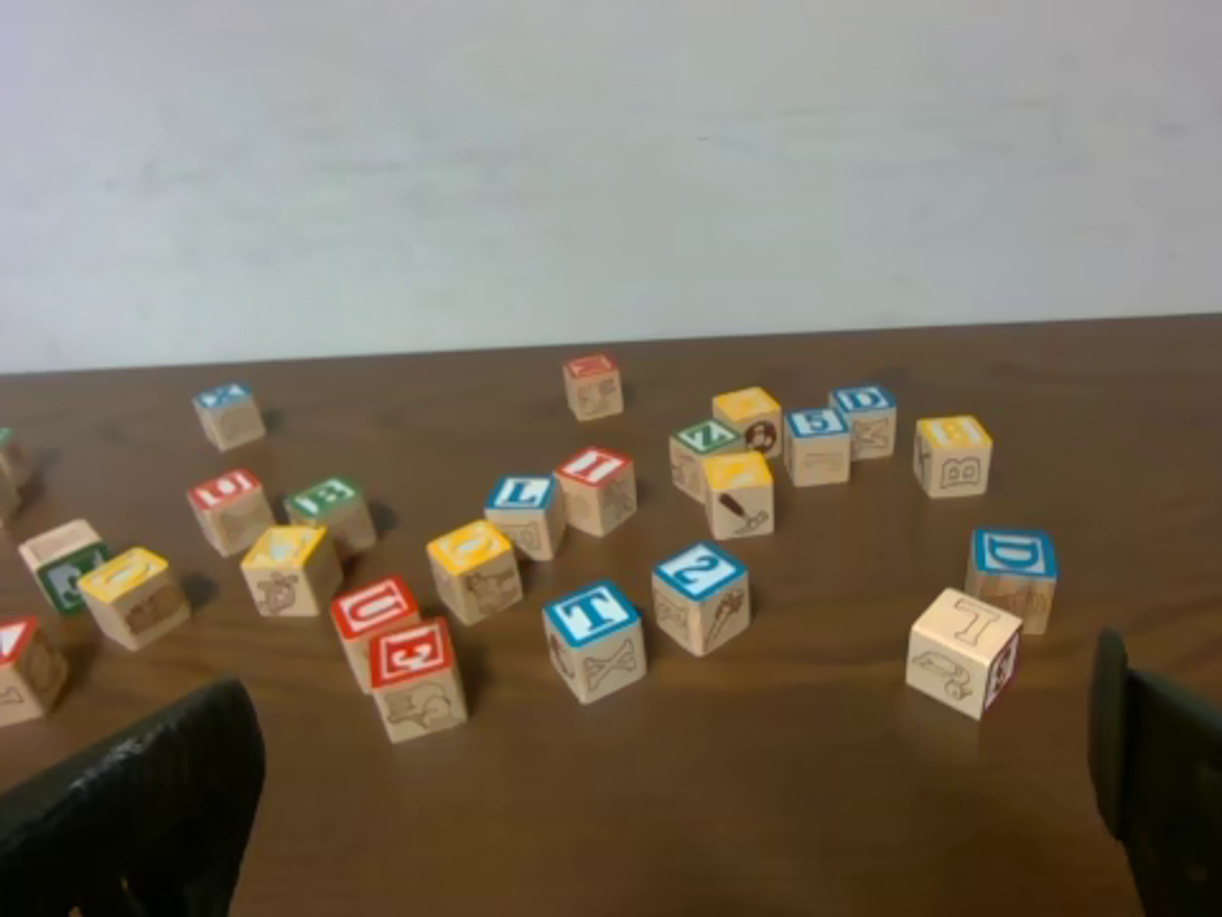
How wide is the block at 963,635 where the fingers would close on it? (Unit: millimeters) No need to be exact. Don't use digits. thirty-nine millimetres
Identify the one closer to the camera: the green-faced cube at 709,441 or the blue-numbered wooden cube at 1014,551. the blue-numbered wooden cube
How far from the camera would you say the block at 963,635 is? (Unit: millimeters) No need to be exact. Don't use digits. two hundred ninety-eight millimetres
